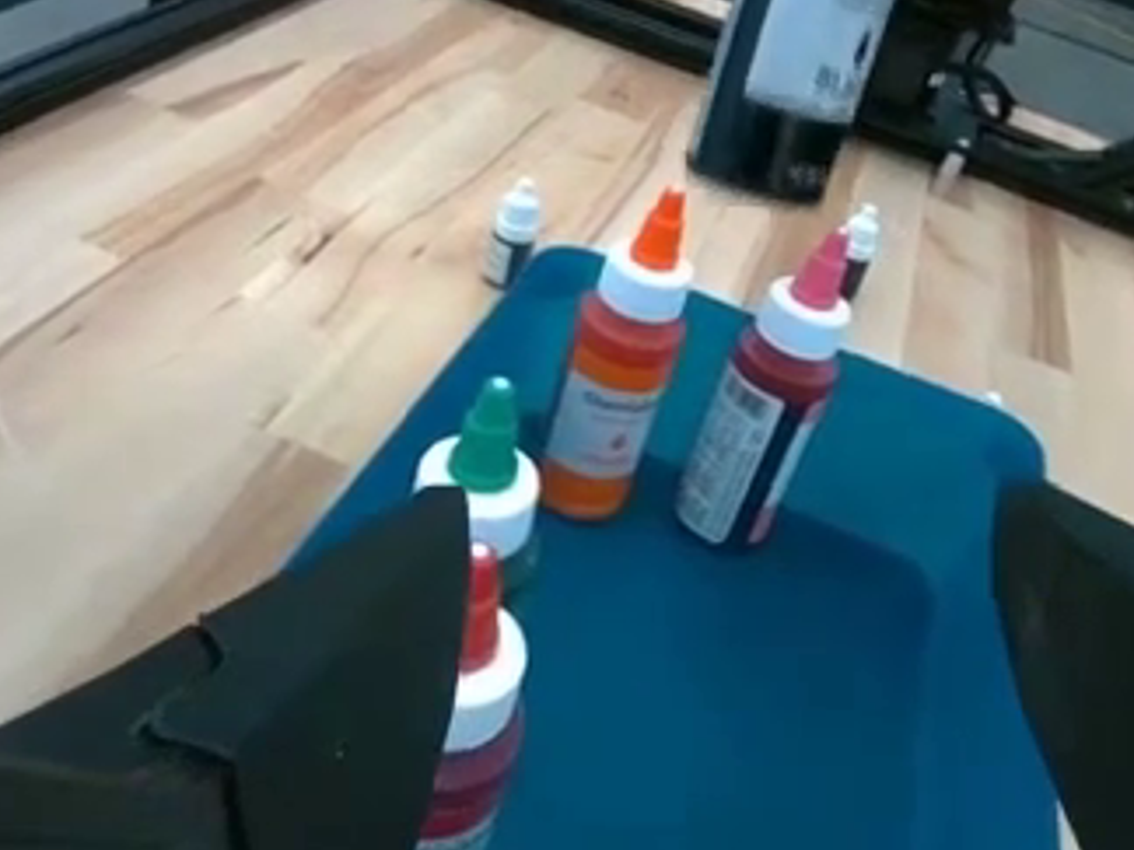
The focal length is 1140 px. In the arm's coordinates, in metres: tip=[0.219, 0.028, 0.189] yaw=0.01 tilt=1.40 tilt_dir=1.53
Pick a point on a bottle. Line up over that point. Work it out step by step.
Bottle: at (764, 407)
Going straight down, the gripper lands: below the image
Offset right in the image ~ 0.064 m
Offset up in the image ~ 0.221 m
Image right, in the arm's axes = (cos(yaw), sin(yaw)) = (cos(0.01), sin(0.01)) = (1.000, 0.010)
Image up, in the arm's axes = (-sin(yaw), cos(yaw)) = (-0.010, 1.000)
Move = offset right * image right + offset up * image up = 0.064 * (1.000, 0.010) + 0.221 * (-0.010, 1.000) = (0.062, 0.222) m
New position = tip + move = (0.219, 0.028) + (0.062, 0.222) = (0.281, 0.250) m
Distance to move = sqrt(0.062**2 + 0.222**2) = 0.230 m
Lined up before the move (within 0.02 m)? 0.230 >= 0.02, so no
